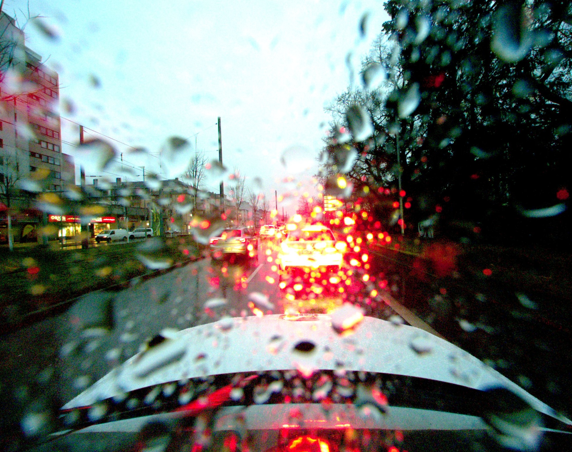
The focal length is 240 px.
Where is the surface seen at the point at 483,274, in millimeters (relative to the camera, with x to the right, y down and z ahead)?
(4911, 1196, 5871)

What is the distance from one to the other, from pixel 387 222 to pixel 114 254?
17.0 metres

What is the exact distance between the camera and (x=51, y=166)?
51242mm

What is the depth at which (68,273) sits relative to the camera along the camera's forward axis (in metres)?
8.21

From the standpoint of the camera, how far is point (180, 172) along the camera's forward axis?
46.5 feet

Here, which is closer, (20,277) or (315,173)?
(20,277)

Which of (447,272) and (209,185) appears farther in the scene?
(209,185)

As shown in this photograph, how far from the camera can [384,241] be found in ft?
41.4

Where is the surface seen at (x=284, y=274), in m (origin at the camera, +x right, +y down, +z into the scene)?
(-0.03, 1.25, 6.40)

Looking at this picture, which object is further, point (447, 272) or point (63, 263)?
point (63, 263)

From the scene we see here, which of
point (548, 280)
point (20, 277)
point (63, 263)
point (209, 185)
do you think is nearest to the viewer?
point (548, 280)

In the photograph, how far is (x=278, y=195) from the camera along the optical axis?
202 feet

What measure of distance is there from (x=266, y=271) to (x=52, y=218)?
4839 cm

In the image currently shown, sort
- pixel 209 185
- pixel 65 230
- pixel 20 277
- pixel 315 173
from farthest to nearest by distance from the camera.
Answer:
pixel 65 230 → pixel 315 173 → pixel 209 185 → pixel 20 277

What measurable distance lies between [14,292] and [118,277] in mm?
1851

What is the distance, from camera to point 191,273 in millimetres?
8016

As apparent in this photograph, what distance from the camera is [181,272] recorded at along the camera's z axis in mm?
7959

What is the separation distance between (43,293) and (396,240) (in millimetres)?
11800

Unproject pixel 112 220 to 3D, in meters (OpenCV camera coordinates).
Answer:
(-35.42, -1.20, 51.23)

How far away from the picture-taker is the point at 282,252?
21.4 feet

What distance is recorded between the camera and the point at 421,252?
349 inches

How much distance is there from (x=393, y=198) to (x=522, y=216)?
27.8 ft

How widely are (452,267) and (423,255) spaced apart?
1750 millimetres
